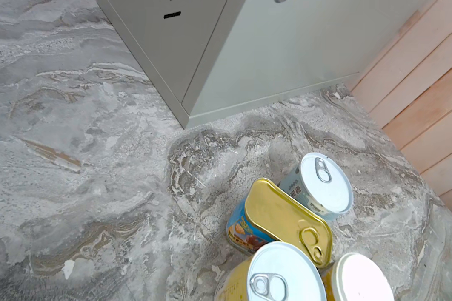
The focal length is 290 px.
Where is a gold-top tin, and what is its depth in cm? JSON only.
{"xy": [283, 219], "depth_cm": 28.1}
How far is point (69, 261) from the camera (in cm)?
21.4
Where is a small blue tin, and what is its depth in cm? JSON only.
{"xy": [323, 183], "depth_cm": 32.4}
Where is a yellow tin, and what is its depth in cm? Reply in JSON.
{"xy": [270, 298], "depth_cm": 21.4}
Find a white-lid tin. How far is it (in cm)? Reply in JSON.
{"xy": [363, 298], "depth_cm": 24.3}
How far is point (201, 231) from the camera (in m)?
0.28
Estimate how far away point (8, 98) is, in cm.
25.4
